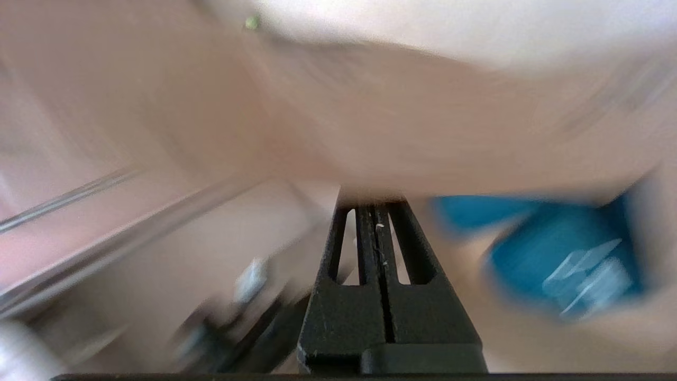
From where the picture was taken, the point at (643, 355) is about thirty-four centimetres away.
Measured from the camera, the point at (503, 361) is forty-one centimetres away.
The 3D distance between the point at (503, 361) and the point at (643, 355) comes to thirteen centimetres.
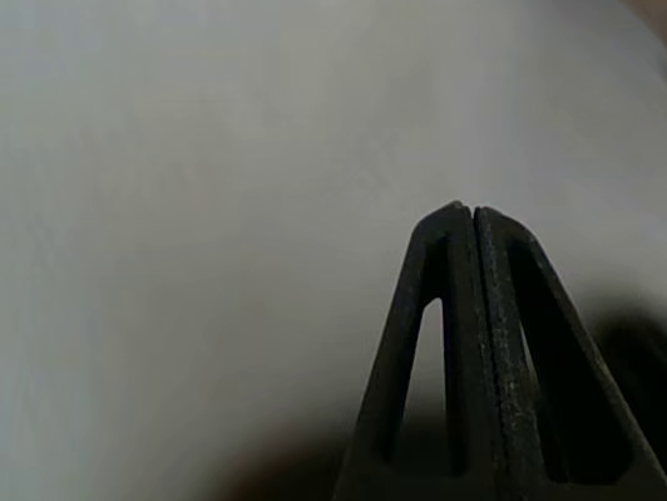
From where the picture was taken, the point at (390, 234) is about forty-five centimetres away.
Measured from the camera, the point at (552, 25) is thirty-nine centimetres away.
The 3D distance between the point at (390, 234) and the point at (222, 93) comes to thirteen centimetres.
